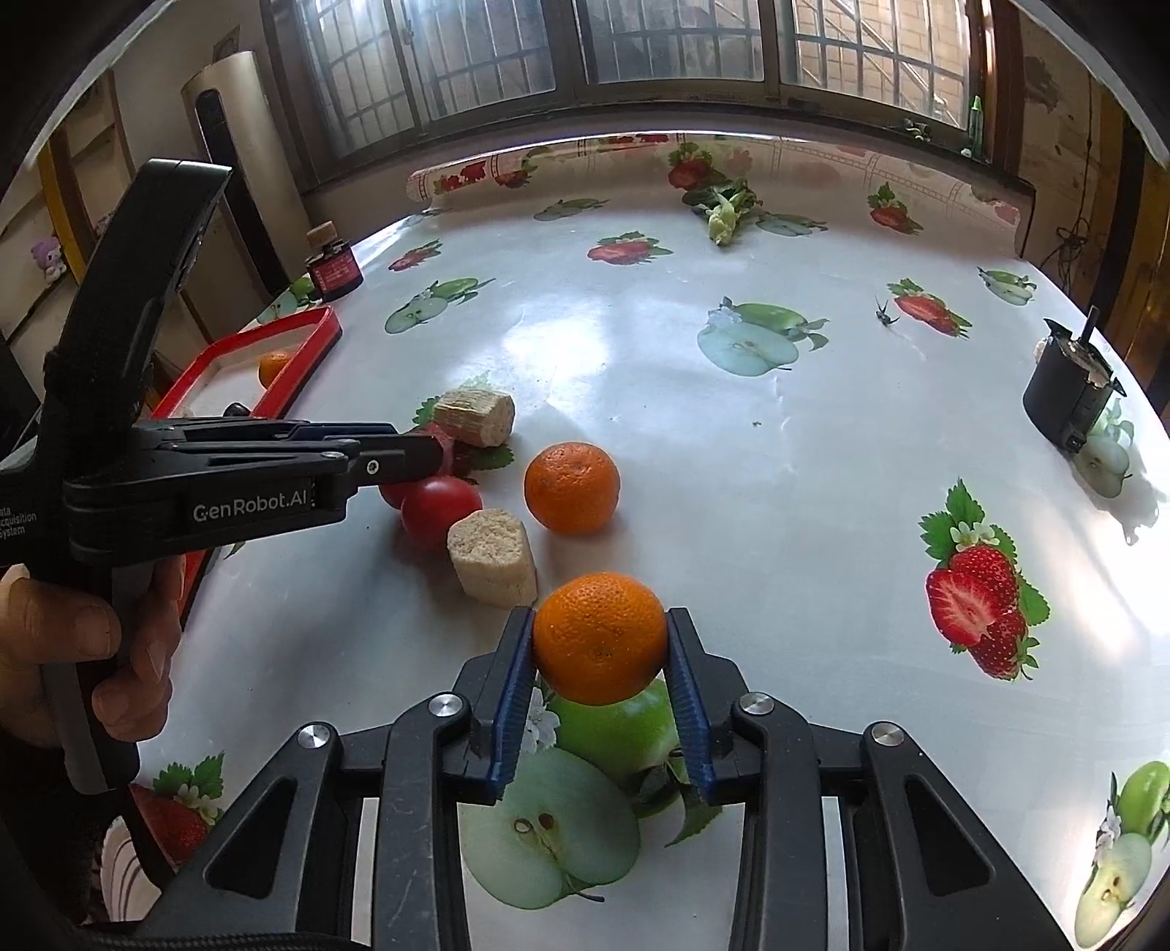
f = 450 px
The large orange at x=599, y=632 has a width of 32 mm.
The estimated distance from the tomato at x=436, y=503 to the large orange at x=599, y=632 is 91 mm.
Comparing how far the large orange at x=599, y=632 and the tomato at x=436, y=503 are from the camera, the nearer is the large orange.
